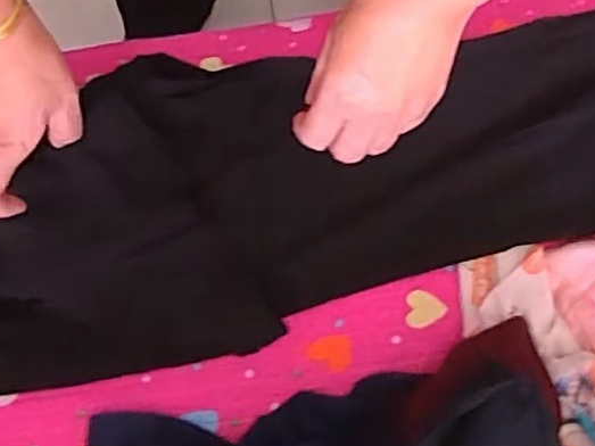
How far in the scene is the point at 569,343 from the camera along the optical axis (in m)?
0.513

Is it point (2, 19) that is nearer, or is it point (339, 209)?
point (2, 19)

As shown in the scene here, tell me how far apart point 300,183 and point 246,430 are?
196 mm

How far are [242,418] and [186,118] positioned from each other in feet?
0.788

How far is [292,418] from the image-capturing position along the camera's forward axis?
1.771 ft

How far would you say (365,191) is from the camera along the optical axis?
544 millimetres

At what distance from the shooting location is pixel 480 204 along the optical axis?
21.76 inches

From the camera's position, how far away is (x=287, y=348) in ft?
1.834

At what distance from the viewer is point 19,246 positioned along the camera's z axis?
544 millimetres

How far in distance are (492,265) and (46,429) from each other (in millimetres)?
372

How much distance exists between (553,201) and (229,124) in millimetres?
273

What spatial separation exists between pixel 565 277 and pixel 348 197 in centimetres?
18.3

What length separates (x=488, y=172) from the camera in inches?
21.76

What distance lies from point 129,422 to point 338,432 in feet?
0.556

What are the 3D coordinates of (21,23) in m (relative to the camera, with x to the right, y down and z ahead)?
(-0.164, -0.121, 0.431)

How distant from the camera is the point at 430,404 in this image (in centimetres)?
48.7

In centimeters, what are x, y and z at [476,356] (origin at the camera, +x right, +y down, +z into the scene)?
(13.1, 9.6, 49.2)

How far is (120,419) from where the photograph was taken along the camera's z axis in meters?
0.564

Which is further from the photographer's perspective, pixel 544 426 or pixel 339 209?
pixel 339 209

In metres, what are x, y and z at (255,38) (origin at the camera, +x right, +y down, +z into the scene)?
(-0.036, -0.172, 0.644)

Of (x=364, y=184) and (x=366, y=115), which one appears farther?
(x=364, y=184)
